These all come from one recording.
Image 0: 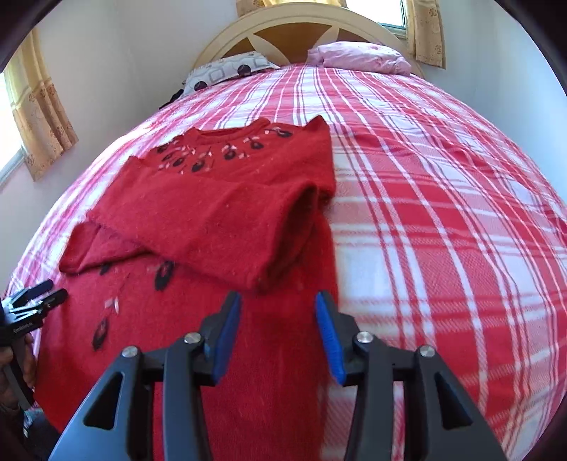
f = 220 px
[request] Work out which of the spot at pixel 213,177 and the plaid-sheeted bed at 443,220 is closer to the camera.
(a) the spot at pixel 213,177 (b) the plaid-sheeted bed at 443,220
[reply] (b)
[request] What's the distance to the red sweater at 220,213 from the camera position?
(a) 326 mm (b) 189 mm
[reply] (b)
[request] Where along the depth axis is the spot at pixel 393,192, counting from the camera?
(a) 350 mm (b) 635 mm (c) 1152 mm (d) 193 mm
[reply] (d)
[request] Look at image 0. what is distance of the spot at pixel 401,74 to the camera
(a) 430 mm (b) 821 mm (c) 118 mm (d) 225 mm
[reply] (b)
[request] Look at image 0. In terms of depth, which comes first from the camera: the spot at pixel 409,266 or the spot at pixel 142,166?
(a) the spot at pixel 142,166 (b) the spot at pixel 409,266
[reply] (b)
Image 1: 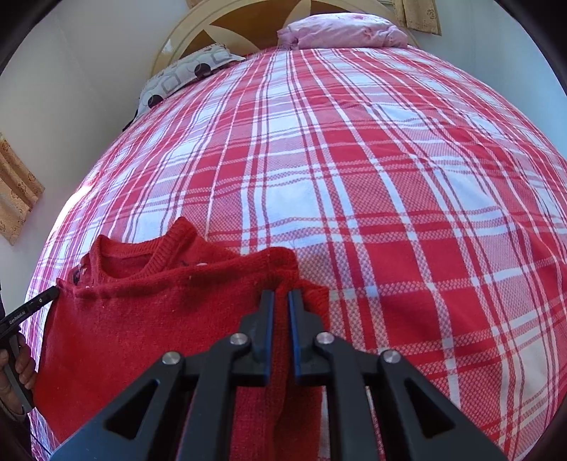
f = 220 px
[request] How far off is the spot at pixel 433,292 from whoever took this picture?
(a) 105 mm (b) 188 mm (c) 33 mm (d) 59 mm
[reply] (a)
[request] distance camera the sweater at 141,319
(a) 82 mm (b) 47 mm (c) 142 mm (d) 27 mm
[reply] (c)
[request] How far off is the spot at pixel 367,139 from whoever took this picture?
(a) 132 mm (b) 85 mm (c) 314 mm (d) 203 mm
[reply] (d)
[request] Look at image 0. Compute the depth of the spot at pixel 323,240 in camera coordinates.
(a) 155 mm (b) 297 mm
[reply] (a)
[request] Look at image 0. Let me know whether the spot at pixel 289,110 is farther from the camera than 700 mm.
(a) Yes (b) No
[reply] (b)
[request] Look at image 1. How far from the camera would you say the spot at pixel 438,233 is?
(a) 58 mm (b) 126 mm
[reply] (b)
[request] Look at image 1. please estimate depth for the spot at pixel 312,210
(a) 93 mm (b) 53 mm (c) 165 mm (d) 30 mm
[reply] (c)
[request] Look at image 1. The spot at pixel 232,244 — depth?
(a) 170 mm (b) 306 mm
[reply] (a)
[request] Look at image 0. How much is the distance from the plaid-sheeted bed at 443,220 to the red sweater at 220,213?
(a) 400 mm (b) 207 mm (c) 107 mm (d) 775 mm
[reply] (b)
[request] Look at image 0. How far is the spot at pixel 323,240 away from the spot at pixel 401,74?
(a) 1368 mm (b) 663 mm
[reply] (a)
